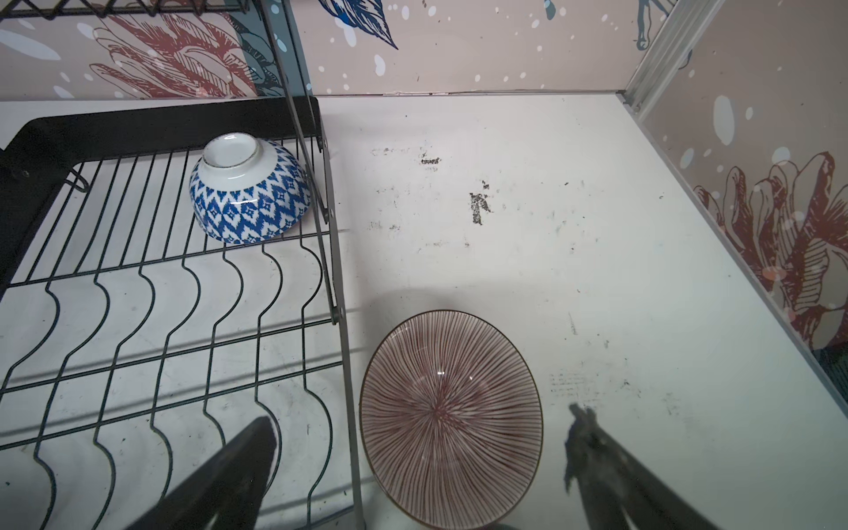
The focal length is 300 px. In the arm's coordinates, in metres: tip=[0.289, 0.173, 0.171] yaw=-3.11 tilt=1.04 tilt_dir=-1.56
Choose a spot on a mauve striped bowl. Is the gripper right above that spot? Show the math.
Mauve striped bowl: pixel (448, 402)
Spot straight below the gripper: (412, 449)
Offset right in the picture: about 0.028 m
Offset up in the picture: about 0.029 m
Picture right, in the arm's axes = (cos(yaw), sin(yaw)) = (cos(-3.11), sin(-3.11)) = (-1.000, -0.032)
Picture up, in the arm's axes = (-sin(yaw), cos(yaw)) = (0.032, -1.000)
Move = offset right * picture right + offset up * picture up = 0.028 * (-1.000, -0.032) + 0.029 * (0.032, -1.000) = (-0.027, -0.030) m
New position = tip + move = (0.289, 0.173) + (-0.027, -0.030) = (0.262, 0.143) m
Distance to move = sqrt((-0.027)^2 + (-0.030)^2) = 0.040 m
Lined up (within 0.02 m)? 0.040 >= 0.02, so no
